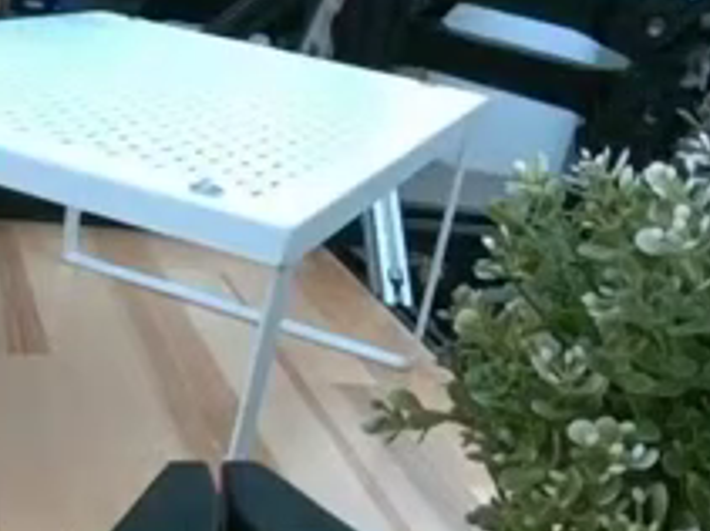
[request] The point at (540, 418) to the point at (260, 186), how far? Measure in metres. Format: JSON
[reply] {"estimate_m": 0.12}
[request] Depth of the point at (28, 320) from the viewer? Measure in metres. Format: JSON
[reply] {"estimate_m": 0.52}
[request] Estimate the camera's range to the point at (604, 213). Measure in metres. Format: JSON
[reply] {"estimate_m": 0.24}
